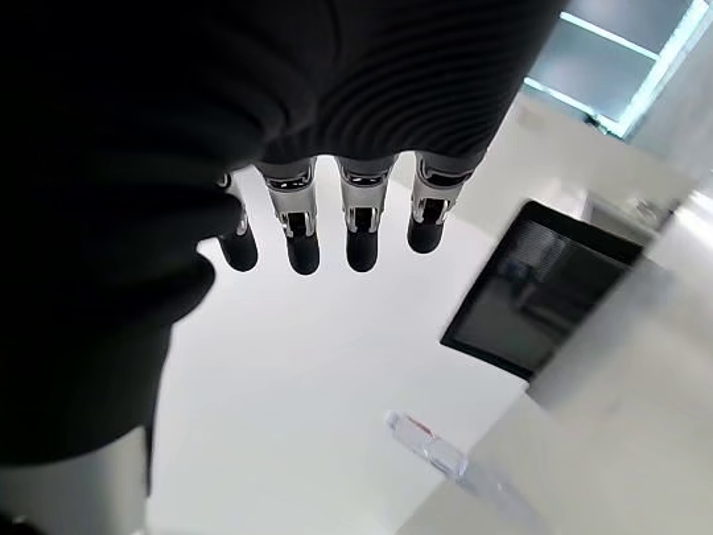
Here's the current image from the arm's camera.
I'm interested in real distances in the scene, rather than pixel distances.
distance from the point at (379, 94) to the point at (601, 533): 338 mm
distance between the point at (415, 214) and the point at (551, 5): 103 mm
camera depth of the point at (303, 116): 65 mm
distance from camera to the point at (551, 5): 58 mm
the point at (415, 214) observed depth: 160 mm
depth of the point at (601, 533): 276 mm
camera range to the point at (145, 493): 70 mm
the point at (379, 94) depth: 69 mm
